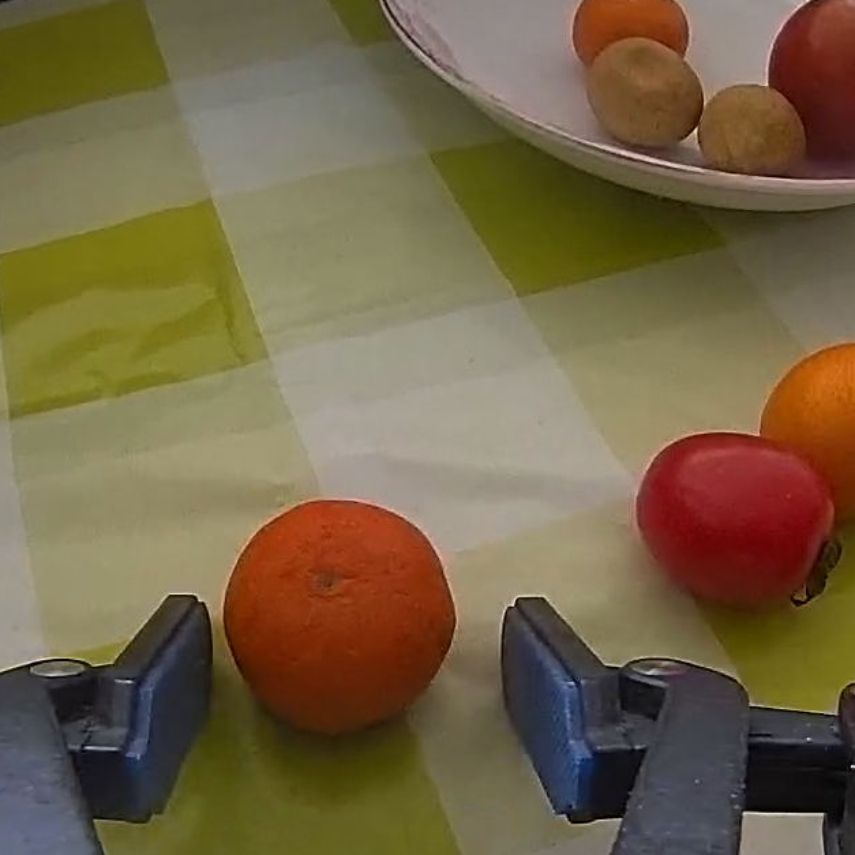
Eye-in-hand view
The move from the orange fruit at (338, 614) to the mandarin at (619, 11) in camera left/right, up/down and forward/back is 2.8 inches to the right, 5.1 inches up and 4.4 inches forward.
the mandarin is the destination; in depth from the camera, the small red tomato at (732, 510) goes farther
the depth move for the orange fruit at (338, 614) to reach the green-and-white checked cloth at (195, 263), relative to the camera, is farther
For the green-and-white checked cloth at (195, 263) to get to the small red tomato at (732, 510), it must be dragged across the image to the right.
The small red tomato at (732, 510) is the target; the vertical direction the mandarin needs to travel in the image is down.
